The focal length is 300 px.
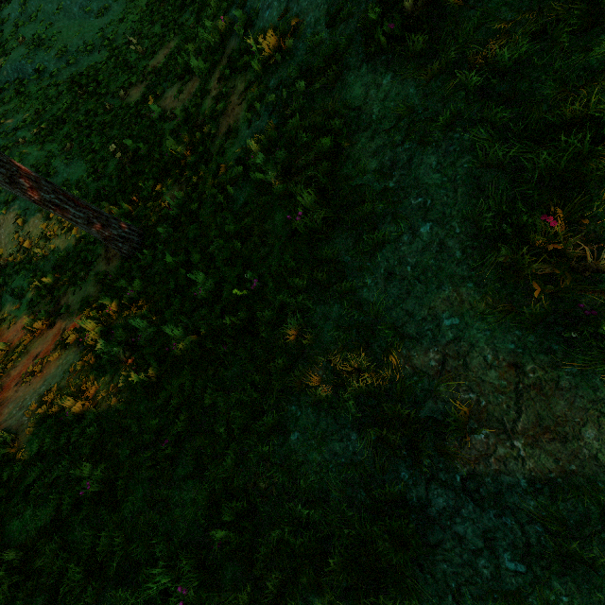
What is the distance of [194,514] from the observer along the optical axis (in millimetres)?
3469

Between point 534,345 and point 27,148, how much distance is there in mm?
17897

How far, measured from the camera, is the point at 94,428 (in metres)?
4.66

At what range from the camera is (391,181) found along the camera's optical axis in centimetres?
327

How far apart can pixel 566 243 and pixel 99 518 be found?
585 cm

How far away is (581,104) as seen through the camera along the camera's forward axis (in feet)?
7.52

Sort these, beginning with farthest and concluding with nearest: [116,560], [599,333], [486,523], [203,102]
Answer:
[203,102]
[116,560]
[486,523]
[599,333]

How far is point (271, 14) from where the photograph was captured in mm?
5609

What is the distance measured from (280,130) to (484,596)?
579cm

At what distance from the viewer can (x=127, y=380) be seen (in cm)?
508

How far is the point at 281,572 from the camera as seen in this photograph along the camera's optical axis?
299 cm

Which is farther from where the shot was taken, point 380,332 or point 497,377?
point 380,332

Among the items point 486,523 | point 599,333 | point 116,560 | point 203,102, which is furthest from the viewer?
point 203,102

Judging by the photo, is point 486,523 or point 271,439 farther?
point 271,439

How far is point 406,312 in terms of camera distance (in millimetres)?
2988

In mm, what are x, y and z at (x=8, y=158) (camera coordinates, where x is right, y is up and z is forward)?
(-5920, 2898, 6082)

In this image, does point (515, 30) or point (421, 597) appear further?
point (515, 30)

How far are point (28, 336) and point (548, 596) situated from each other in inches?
442

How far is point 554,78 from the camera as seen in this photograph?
2.44 m

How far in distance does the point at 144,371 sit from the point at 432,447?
4.43 m

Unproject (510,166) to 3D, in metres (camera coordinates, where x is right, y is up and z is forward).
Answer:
(1.79, 1.16, 2.60)

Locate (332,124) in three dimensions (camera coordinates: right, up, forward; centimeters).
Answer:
(37, 224, 381)

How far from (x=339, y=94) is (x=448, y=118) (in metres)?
1.66
